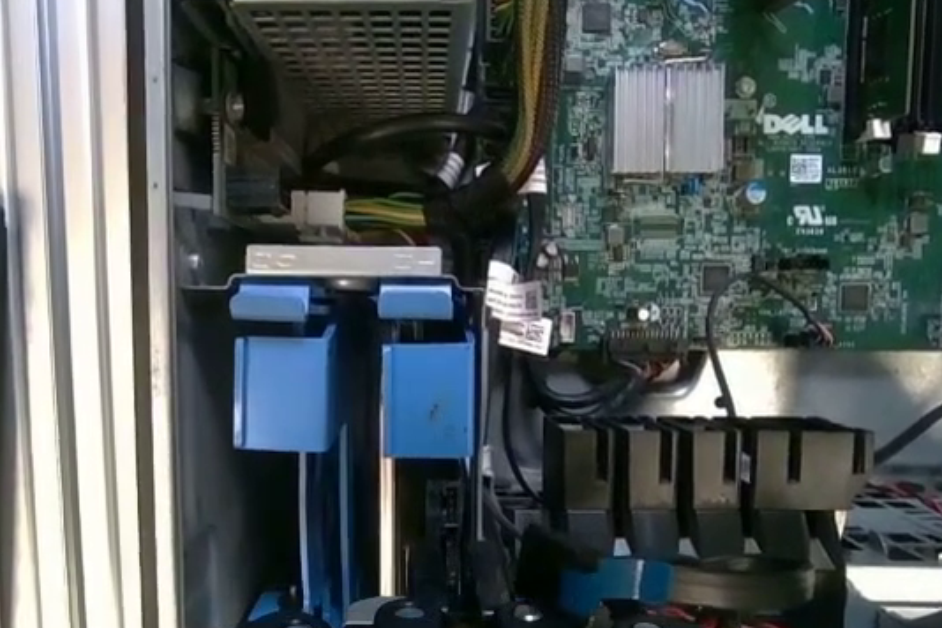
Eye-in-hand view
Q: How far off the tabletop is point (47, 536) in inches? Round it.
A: 0 in
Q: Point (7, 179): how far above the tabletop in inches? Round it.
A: 0 in
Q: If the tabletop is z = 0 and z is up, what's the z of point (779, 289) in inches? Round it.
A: 1 in
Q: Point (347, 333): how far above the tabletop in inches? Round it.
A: 6 in
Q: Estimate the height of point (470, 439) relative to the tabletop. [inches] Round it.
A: 6 in
